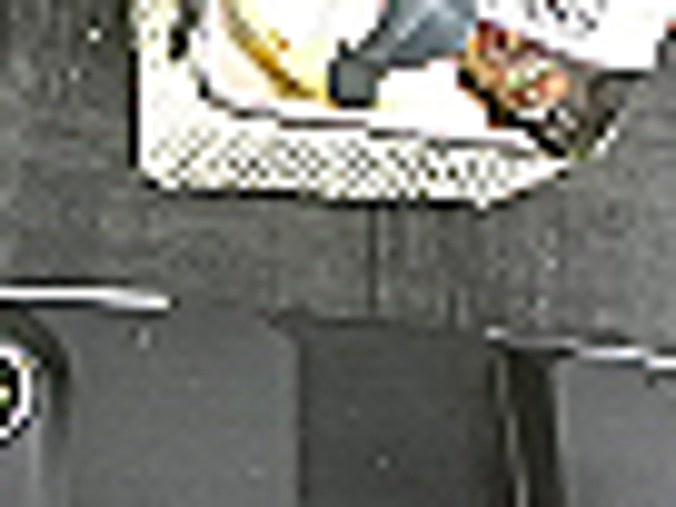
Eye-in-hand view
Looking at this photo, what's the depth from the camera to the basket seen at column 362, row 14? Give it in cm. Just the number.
66.7

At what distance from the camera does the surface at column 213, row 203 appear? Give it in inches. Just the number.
32.0

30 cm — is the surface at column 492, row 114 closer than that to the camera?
No.

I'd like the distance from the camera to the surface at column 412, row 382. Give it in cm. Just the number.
59.8

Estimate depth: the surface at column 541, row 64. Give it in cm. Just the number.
76.9

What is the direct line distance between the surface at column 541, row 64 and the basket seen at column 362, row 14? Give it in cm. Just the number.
18.8

